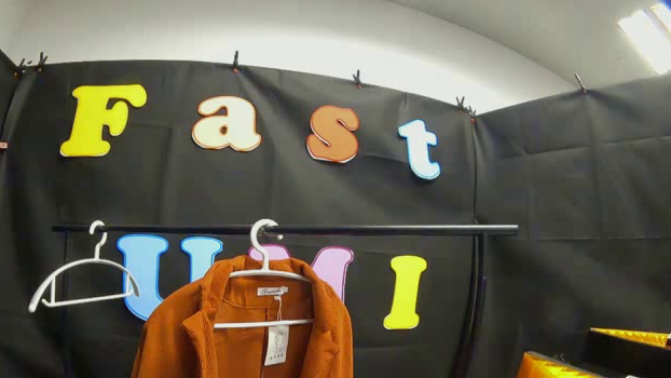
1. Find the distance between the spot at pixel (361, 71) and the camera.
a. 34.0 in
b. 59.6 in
b
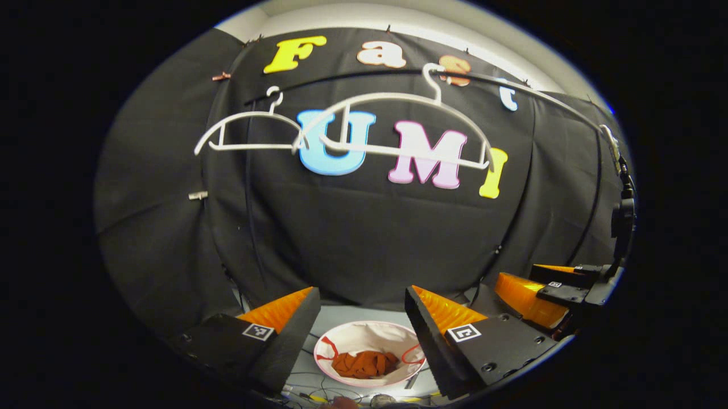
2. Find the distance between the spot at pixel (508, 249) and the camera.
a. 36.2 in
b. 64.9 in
a
